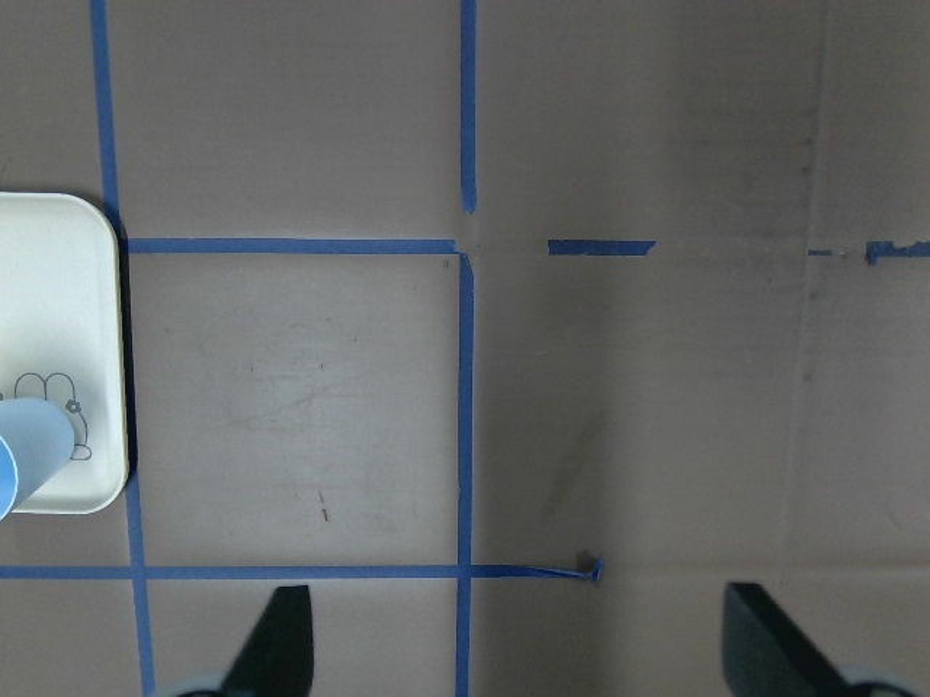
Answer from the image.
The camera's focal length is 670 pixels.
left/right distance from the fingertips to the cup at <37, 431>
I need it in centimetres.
Left by 29.2cm

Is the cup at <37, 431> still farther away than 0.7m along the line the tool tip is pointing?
No

